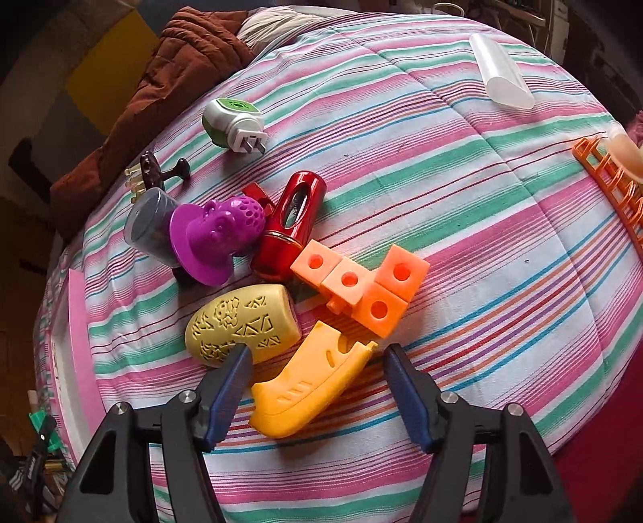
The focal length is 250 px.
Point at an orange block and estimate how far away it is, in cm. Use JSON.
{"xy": [402, 271], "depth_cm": 11.0}
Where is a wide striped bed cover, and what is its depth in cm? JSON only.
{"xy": [525, 309], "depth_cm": 10.0}
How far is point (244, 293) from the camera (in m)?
0.127
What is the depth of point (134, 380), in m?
0.168
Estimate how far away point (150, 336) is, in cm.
17.5
